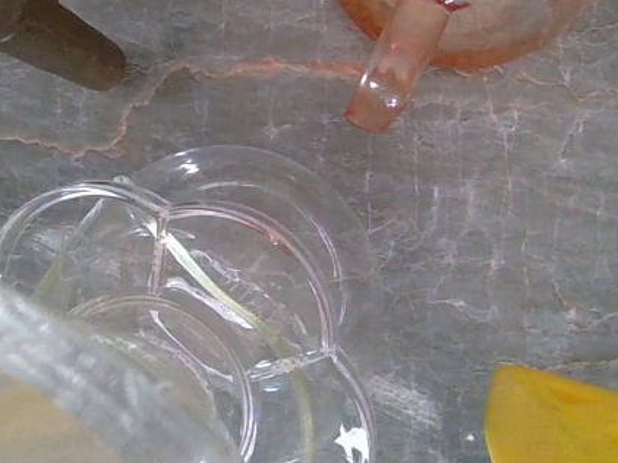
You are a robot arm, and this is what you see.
- What forward advance puts the fingertips level with the brown wooden handle near (x=8, y=8)? A rough figure will do.
- 72 millimetres in the pointing direction.
- In which direction and by how much should the end effector translate sideways to align with the brown wooden handle near (x=8, y=8)? A rough figure will do.
- Something like 68 millimetres left.
- how far up or down should you move the gripper, in its own frame, to line up on the brown wooden handle near (x=8, y=8)? A rough figure will do.
- Nudge it 49 millimetres up.
